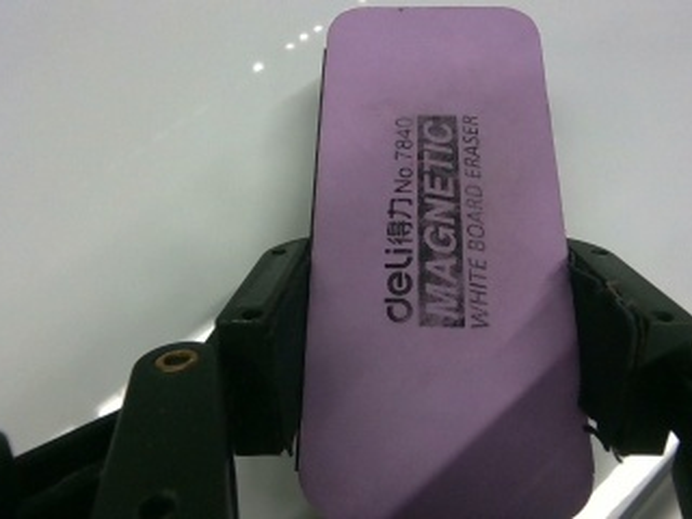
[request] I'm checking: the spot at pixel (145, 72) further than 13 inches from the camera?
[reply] No.
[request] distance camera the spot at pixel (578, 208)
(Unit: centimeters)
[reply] 12.2
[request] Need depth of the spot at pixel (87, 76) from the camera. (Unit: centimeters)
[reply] 15.4
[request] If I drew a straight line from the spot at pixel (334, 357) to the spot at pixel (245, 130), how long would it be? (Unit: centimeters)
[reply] 8.6
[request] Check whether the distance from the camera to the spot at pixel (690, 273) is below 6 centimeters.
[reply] No.
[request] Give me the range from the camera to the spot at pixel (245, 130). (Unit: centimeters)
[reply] 14.1
